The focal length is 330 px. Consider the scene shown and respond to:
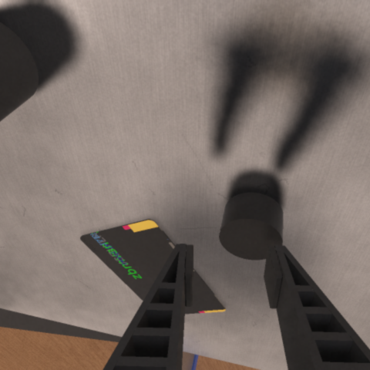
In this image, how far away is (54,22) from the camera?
11.0 cm

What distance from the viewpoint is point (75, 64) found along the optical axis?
0.118m

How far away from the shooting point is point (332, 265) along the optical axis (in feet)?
0.511

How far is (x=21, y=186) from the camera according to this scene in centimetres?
17.3

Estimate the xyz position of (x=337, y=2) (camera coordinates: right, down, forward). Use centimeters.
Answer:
(4.1, -4.9, 8.7)

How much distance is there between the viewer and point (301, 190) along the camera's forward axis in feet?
0.429

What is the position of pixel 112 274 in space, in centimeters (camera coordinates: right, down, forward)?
(-4.6, 5.7, 21.1)

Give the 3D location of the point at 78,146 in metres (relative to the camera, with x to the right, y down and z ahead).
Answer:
(-0.046, -0.017, 0.144)

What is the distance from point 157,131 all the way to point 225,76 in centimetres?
3.5

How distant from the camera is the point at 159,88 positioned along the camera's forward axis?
4.58 inches

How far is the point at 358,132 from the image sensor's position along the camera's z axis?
109mm

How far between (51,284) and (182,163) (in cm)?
16.3

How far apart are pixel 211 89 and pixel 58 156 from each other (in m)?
0.080

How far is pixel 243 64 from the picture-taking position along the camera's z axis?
0.104 meters

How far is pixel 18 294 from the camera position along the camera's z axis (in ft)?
0.872

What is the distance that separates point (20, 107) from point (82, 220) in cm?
6.7

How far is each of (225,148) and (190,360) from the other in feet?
6.284
